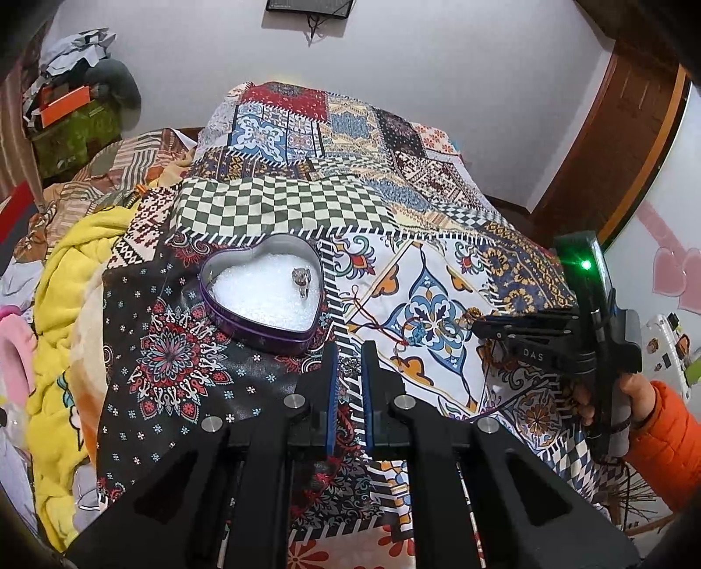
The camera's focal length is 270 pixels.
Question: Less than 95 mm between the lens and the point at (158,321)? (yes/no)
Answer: no

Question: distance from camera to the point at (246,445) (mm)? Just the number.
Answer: 60

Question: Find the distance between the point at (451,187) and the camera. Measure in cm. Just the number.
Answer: 63.1

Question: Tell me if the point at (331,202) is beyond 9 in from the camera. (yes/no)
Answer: yes

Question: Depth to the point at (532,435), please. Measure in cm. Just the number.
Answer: 17.5

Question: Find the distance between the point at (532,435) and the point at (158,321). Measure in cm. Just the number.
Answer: 33.4

